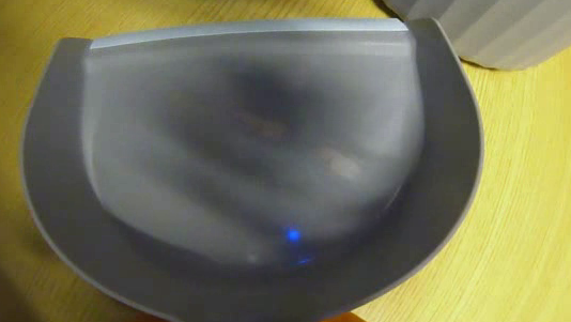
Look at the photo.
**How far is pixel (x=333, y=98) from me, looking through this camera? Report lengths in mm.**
roughly 174 mm

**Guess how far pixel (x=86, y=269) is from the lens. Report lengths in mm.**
roughly 113 mm

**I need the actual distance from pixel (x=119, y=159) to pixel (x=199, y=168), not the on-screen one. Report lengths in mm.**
roughly 44 mm

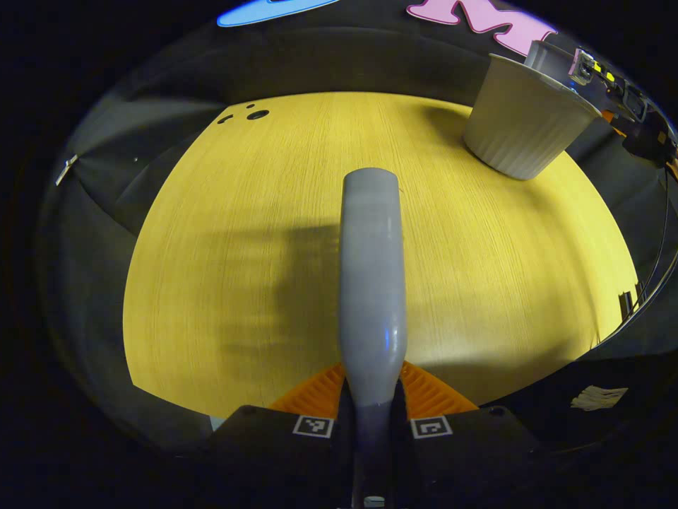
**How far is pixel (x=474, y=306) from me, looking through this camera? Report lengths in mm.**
roughly 210 mm

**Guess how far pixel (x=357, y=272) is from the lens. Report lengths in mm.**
roughly 110 mm

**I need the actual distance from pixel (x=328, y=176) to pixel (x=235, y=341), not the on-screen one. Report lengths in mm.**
roughly 264 mm

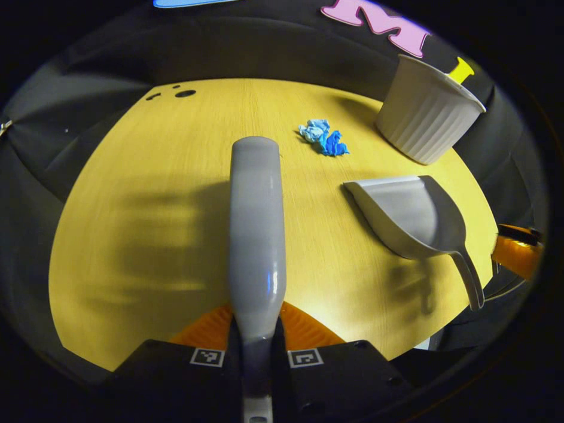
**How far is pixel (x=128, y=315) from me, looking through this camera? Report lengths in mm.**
roughly 117 mm

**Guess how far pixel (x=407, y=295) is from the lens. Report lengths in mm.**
roughly 181 mm

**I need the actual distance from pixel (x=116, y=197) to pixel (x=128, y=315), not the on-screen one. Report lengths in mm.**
roughly 170 mm

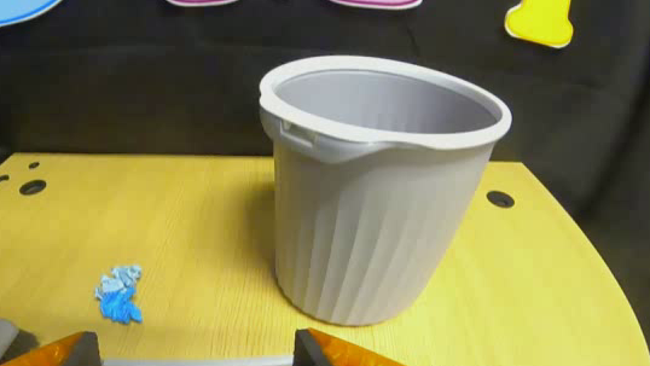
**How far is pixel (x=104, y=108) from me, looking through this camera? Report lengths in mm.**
roughly 550 mm

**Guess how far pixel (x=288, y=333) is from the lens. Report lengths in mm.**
roughly 374 mm

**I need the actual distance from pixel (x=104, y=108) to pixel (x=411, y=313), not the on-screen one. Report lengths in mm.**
roughly 571 mm

